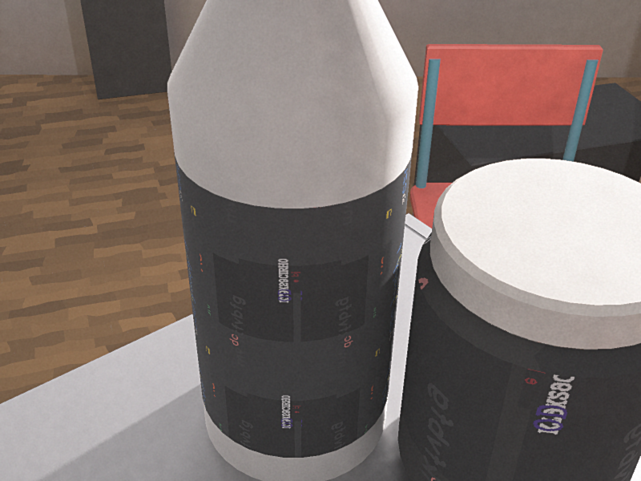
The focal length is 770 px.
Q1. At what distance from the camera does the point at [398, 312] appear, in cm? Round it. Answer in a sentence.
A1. Along the camera's viewing axis, the point at [398, 312] is 34 cm out.

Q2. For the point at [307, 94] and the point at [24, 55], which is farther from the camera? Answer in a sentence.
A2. Of the point at [307, 94] and the point at [24, 55], the one with the larger depth is the point at [24, 55].

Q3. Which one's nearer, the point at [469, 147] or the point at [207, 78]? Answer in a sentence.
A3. In this photo, of the point at [469, 147] and the point at [207, 78], the one closer to the camera is the point at [207, 78].

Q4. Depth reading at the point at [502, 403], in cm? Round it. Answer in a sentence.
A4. The camera is separated from the point at [502, 403] by 21 cm.

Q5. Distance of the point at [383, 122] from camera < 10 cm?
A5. No

